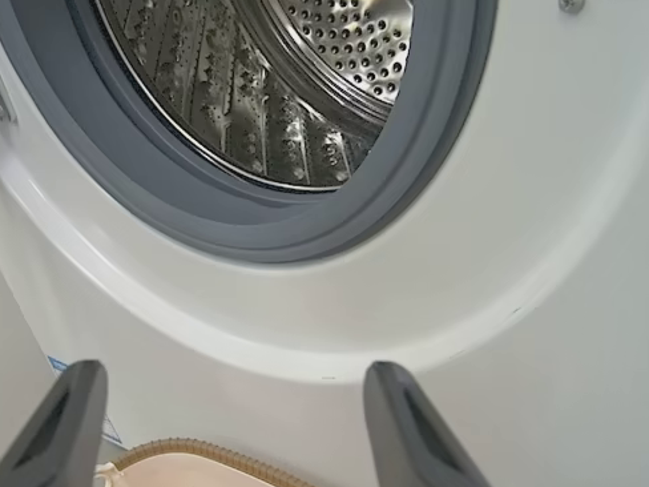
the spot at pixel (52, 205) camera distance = 49.0 centimetres.
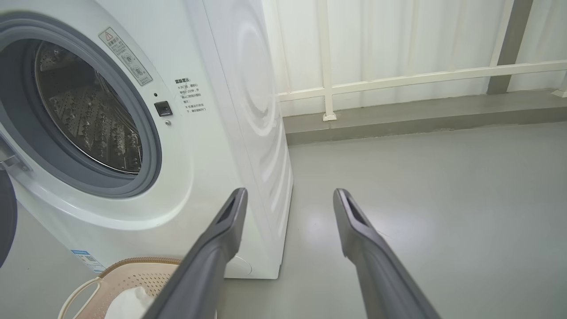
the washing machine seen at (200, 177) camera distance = 37.1 centimetres.
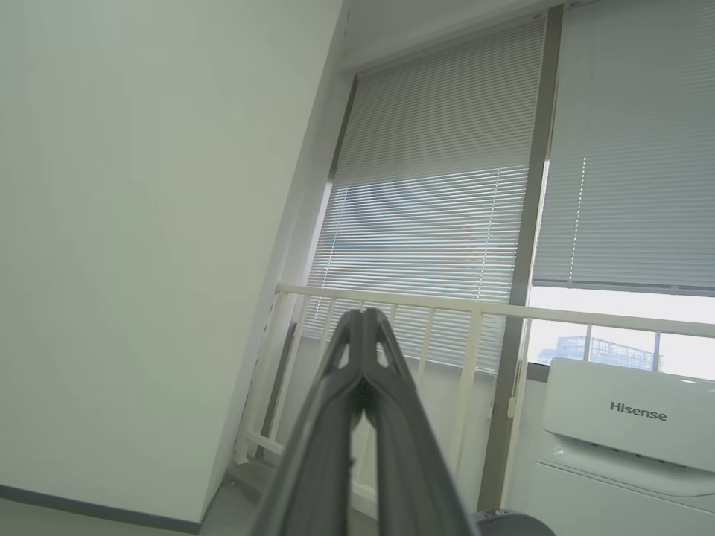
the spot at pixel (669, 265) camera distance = 145.9 centimetres.
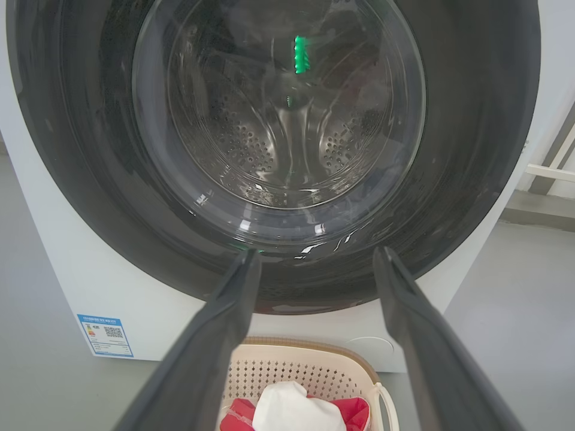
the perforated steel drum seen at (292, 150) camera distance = 35.7 centimetres.
